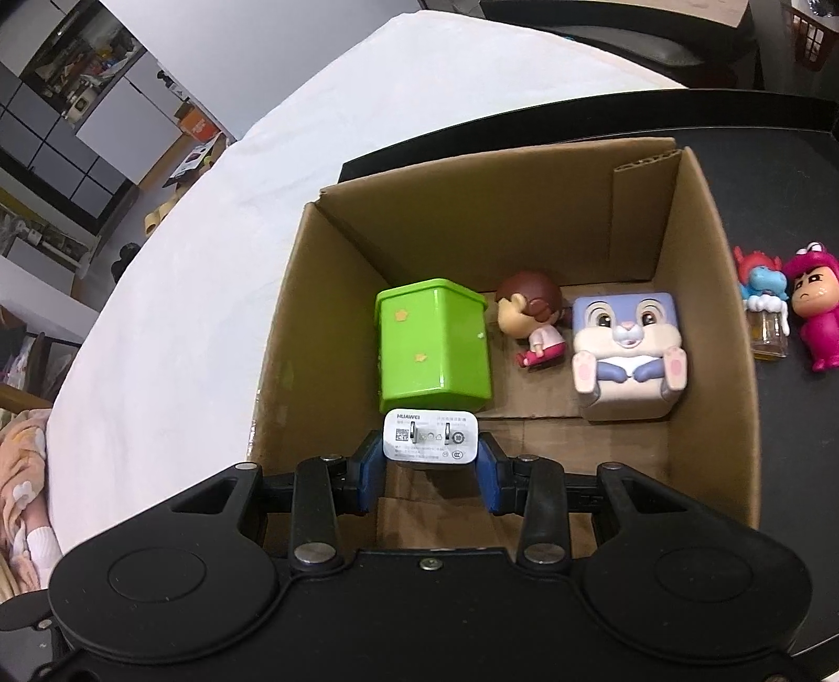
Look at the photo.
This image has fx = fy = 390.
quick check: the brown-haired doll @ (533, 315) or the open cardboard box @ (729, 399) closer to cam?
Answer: The open cardboard box.
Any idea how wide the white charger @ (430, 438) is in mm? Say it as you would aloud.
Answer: Seventeen millimetres.
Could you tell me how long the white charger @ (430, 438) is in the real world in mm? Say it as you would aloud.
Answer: Thirty-one millimetres.
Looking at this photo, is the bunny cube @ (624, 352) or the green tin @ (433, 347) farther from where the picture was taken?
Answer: The green tin.
